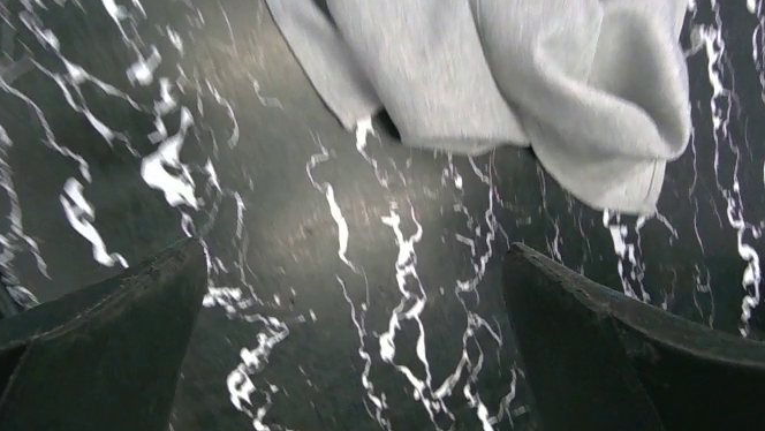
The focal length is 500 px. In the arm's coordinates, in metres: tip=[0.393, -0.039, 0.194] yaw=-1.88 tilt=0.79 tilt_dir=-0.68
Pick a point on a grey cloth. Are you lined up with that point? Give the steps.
Grey cloth: pixel (482, 20)
Where the gripper would land if lowered straight down: (260, 173)
Error right in the image ~ 0.131 m
Error up in the image ~ 0.094 m
Image right, in the arm's axes = (cos(yaw), sin(yaw)) = (cos(-1.88), sin(-1.88)) = (-0.304, -0.953)
Image up, in the arm's axes = (-sin(yaw), cos(yaw)) = (0.953, -0.304)
Move = error right * image right + error up * image up = 0.131 * (-0.304, -0.953) + 0.094 * (0.953, -0.304) = (0.050, -0.153) m
Target = tip + move = (0.393, -0.039) + (0.050, -0.153) = (0.443, -0.192) m
Length of the move = sqrt(0.050**2 + (-0.153)**2) = 0.161 m
Lined up (within 0.02 m)? 0.161 >= 0.02, so no
